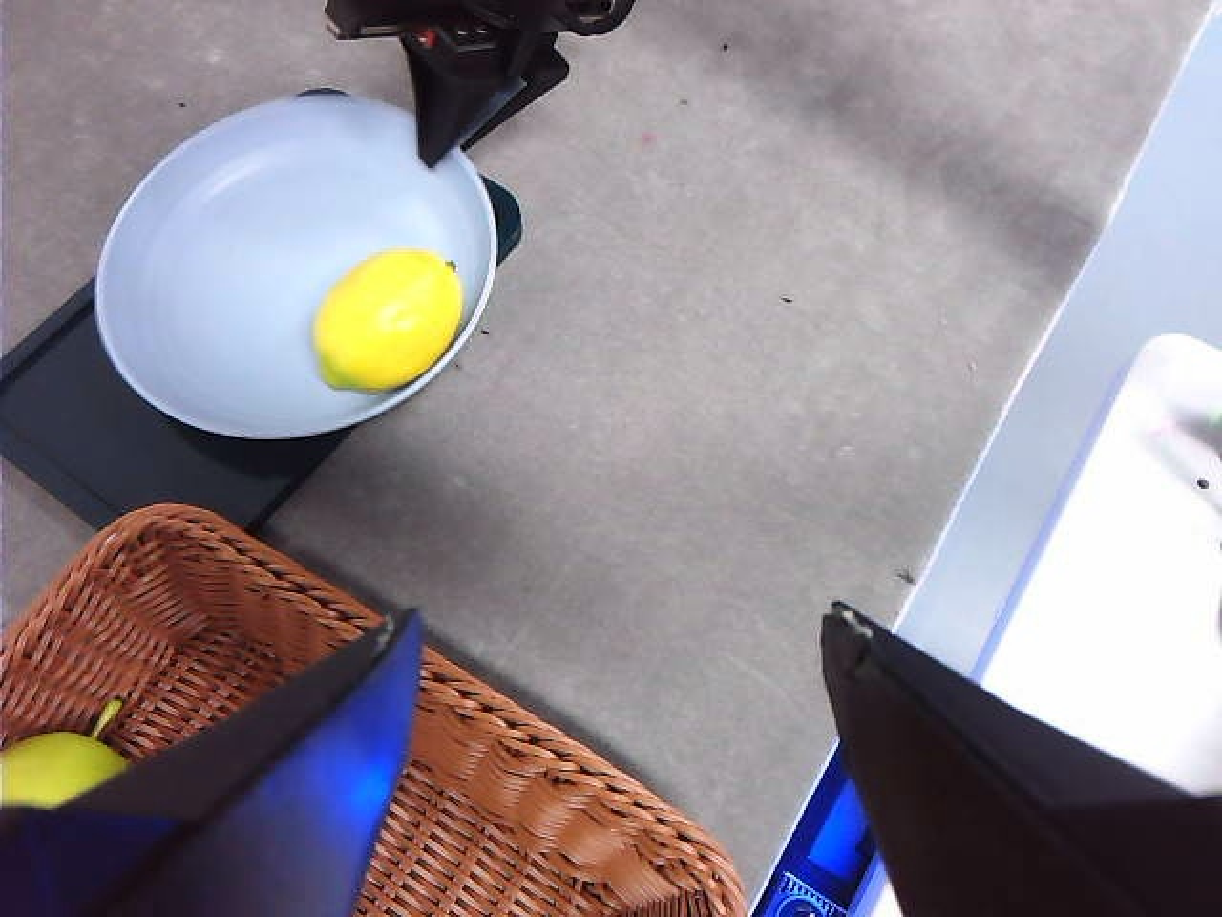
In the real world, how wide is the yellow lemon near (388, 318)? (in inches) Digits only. 2.9
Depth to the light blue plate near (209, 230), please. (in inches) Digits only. 18.9
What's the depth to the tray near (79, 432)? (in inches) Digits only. 17.1
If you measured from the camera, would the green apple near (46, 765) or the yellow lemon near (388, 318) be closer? green apple
